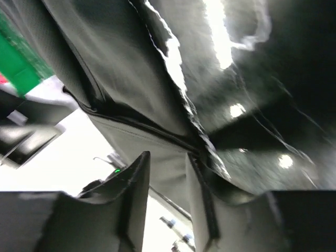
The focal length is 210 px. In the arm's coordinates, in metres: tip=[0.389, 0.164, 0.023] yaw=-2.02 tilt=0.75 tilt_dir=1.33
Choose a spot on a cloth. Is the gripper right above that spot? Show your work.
Cloth: pixel (131, 78)
Going straight down, the gripper lands at: (173, 148)
Error right in the image ≈ -0.038 m
Error up in the image ≈ 0.044 m
Image right, in the arm's axes = (cos(yaw), sin(yaw)) = (cos(-2.02), sin(-2.02)) = (-0.434, -0.901)
Image up, in the arm's axes = (-sin(yaw), cos(yaw)) = (0.901, -0.434)
Move = error right × image right + error up × image up = -0.038 × (-0.434, -0.901) + 0.044 × (0.901, -0.434) = (0.056, 0.015) m
Goal = tip + move = (0.389, 0.164) + (0.056, 0.015) = (0.445, 0.179) m
Length of the move = √(0.056² + 0.015²) = 0.058 m
Lined up (within 0.02 m)? 0.058 ≥ 0.02, so no
